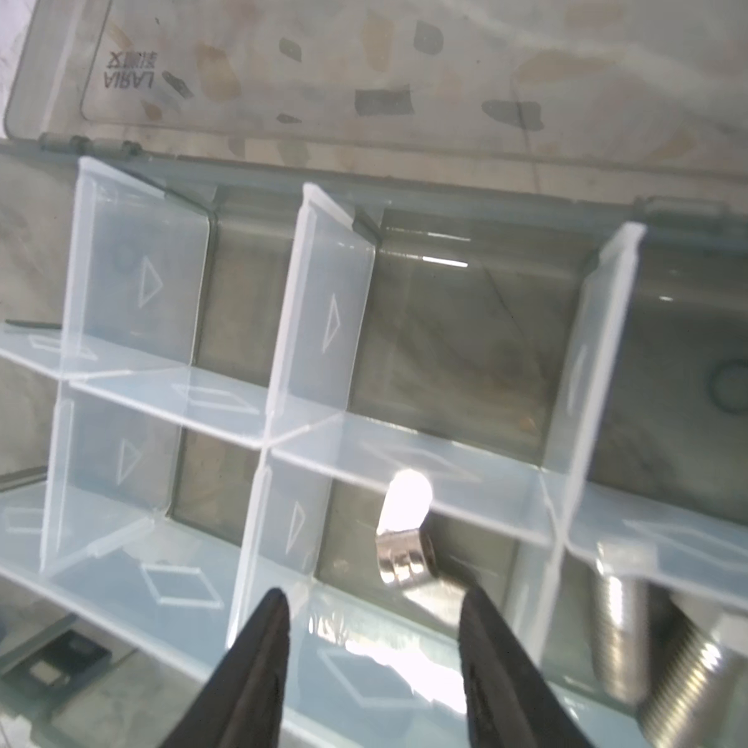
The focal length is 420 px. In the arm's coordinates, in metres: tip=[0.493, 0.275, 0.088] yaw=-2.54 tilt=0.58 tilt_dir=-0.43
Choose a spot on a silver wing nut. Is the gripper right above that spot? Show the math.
Silver wing nut: pixel (404, 543)
Going straight down, the gripper lands at: (423, 535)
Error right in the image ≈ -0.005 m
Error up in the image ≈ -0.002 m
Image right, in the arm's axes = (cos(yaw), sin(yaw)) = (cos(-2.54), sin(-2.54)) = (-0.824, -0.566)
Image up, in the arm's axes = (-sin(yaw), cos(yaw)) = (0.566, -0.824)
Move = error right × image right + error up × image up = -0.005 × (-0.824, -0.566) + (-0.002) × (0.566, -0.824) = (0.003, 0.004) m
Target = tip + move = (0.493, 0.275) + (0.003, 0.004) = (0.496, 0.279) m
Length of the move = √(0.003² + 0.004²) = 0.005 m
Lined up (within 0.02 m)? 0.005 < 0.02, so yes
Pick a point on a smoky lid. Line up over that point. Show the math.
Smoky lid: pixel (368, 76)
Going straight down, the gripper lands at: (423, 535)
Error right in the image ≈ -0.022 m
Error up in the image ≈ 0.153 m
Image right, in the arm's axes = (cos(yaw), sin(yaw)) = (cos(-2.54), sin(-2.54)) = (-0.824, -0.566)
Image up, in the arm's axes = (-sin(yaw), cos(yaw)) = (0.566, -0.824)
Move = error right × image right + error up × image up = -0.022 × (-0.824, -0.566) + 0.153 × (0.566, -0.824) = (0.105, -0.114) m
Target = tip + move = (0.493, 0.275) + (0.105, -0.114) = (0.598, 0.161) m
Length of the move = √(0.105² + (-0.114)²) = 0.155 m
Lined up to begin with (within 0.02 m)? 0.155 ≥ 0.02, so no
